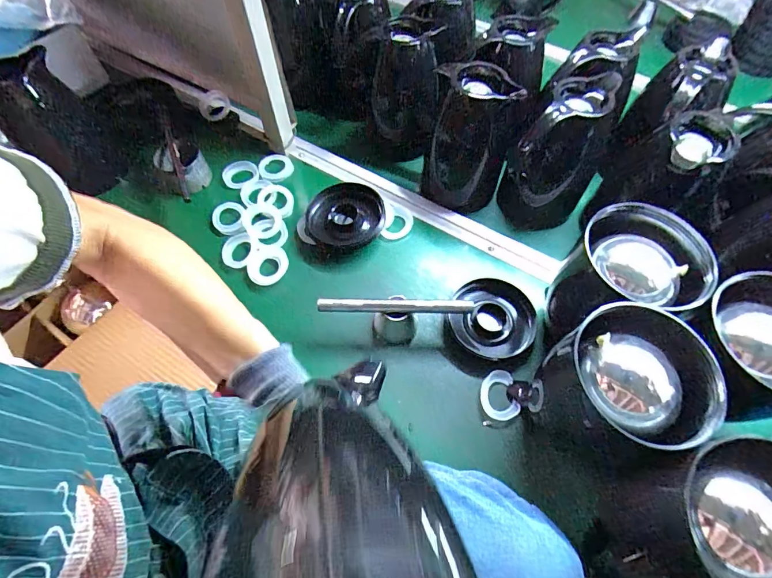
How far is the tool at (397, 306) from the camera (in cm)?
52.1
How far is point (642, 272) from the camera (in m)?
0.408
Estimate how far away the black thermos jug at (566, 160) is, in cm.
61.0
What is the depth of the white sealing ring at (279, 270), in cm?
61.2
